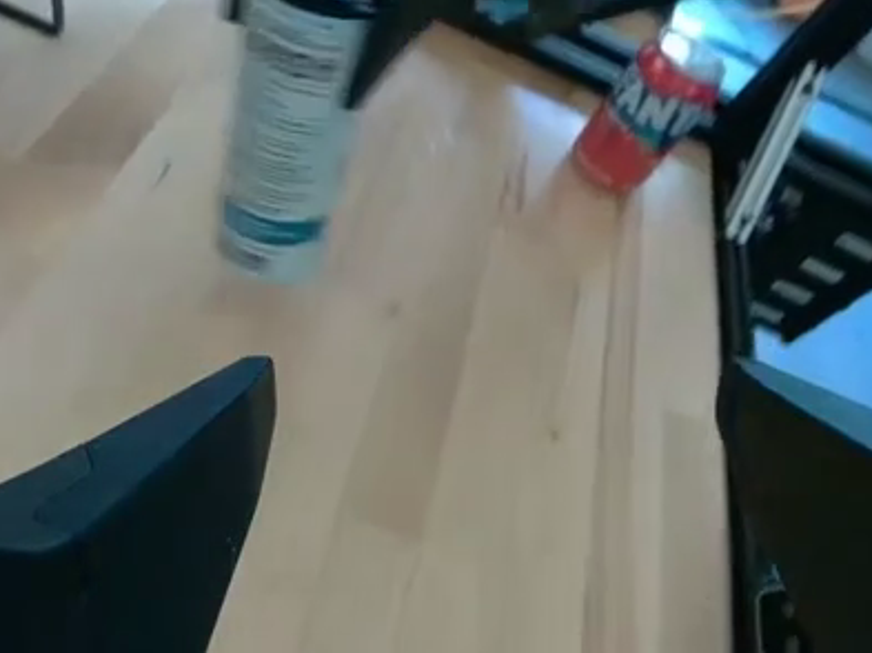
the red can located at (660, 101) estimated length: 125 millimeters.
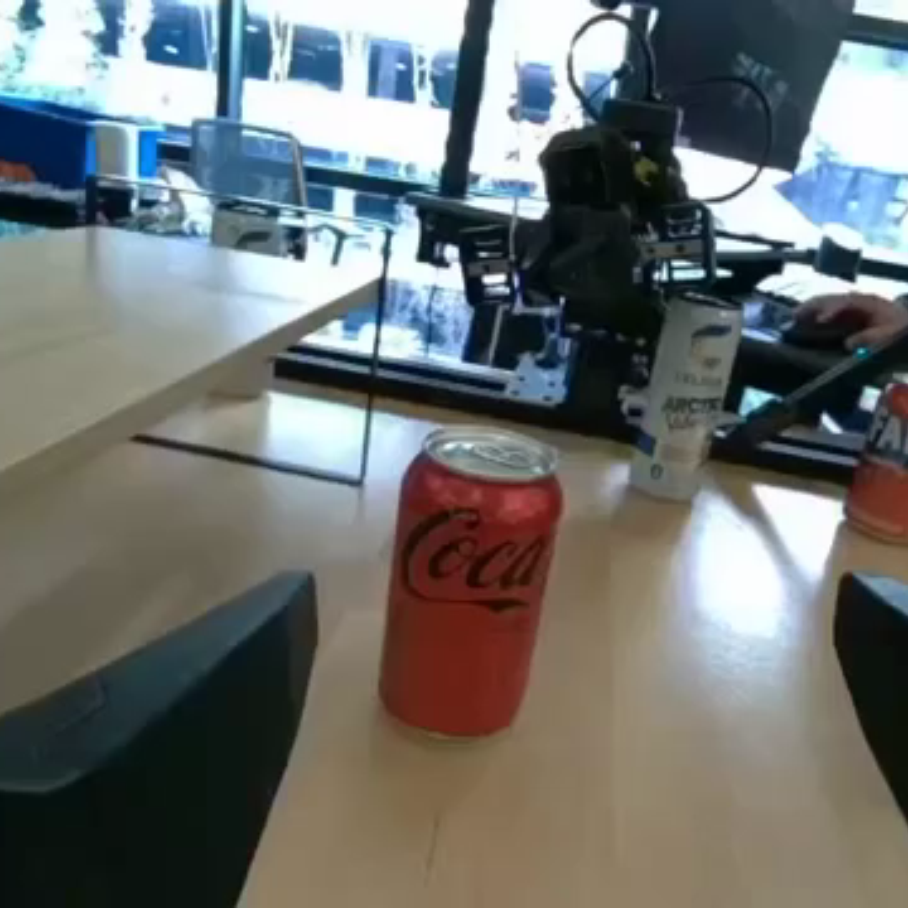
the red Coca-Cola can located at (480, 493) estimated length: 129 millimeters.
